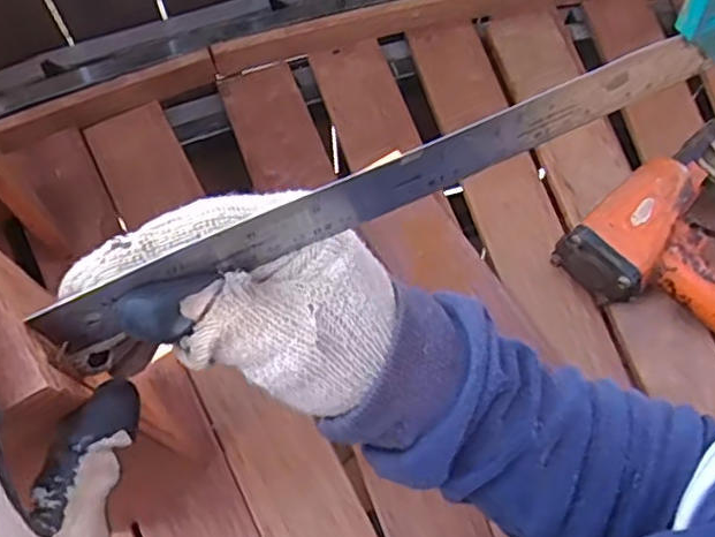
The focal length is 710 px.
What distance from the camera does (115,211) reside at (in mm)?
557

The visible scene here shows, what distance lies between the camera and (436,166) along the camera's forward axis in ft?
0.89

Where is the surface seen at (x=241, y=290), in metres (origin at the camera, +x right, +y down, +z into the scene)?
(-0.042, 0.008, 0.262)

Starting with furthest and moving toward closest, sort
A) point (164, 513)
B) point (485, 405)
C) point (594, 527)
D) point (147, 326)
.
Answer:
point (164, 513)
point (594, 527)
point (485, 405)
point (147, 326)

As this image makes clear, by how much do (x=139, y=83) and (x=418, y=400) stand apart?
40.0 centimetres

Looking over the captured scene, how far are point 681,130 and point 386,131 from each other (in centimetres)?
25.7

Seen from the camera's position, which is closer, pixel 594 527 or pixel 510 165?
pixel 594 527

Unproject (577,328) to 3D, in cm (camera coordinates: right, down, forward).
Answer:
(16.6, 4.5, 53.1)

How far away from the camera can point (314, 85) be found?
61.6 cm

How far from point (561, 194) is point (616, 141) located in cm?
7.9

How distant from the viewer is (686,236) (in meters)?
0.50

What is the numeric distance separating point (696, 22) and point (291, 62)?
1.396ft

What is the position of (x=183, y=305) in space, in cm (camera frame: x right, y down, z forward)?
(-6.1, 1.2, 25.5)

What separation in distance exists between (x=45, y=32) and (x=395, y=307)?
43.9 cm

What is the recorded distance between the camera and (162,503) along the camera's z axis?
48.2cm

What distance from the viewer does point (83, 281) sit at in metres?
0.25

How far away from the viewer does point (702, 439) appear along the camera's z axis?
361 millimetres

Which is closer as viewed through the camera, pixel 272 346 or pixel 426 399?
pixel 272 346

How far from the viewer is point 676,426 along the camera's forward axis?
14.52 inches

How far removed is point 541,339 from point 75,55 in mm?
435

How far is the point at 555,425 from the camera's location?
1.095 feet

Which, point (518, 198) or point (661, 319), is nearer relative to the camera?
point (661, 319)

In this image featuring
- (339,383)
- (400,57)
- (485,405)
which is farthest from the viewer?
(400,57)
